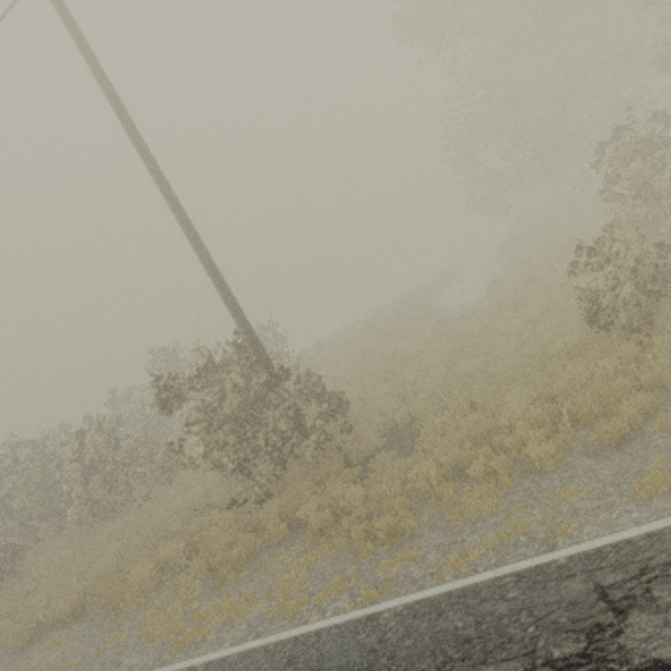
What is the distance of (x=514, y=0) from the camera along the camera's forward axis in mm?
26550

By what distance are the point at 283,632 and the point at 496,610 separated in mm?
3210

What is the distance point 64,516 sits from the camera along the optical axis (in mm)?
21655

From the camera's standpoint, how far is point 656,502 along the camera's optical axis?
6490mm

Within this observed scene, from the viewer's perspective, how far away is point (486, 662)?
5450 mm

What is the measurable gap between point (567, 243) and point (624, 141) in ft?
18.0

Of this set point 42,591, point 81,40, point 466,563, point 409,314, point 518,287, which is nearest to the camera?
point 466,563

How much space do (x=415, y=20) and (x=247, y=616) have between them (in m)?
28.6

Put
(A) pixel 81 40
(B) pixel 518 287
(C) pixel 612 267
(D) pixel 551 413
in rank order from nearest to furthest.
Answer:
(D) pixel 551 413, (C) pixel 612 267, (A) pixel 81 40, (B) pixel 518 287

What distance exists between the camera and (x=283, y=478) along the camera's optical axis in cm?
1362

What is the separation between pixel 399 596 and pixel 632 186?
40.8 ft

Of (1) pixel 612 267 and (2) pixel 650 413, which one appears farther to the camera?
(1) pixel 612 267

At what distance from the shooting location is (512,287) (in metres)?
20.0

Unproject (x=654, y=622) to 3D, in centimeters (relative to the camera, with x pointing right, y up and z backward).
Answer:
(263, -238, -477)

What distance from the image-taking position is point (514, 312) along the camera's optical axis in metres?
17.6

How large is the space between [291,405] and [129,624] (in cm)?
500

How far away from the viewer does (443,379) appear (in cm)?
1407

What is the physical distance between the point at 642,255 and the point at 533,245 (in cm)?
1488

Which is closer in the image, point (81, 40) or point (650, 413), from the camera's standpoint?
point (650, 413)

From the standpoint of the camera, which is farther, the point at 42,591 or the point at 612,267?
the point at 42,591

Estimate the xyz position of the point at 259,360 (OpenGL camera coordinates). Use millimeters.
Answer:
(-1547, -573, -14038)

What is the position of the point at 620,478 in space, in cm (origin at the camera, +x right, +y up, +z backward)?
(355, -178, -733)

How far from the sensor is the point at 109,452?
1927 cm
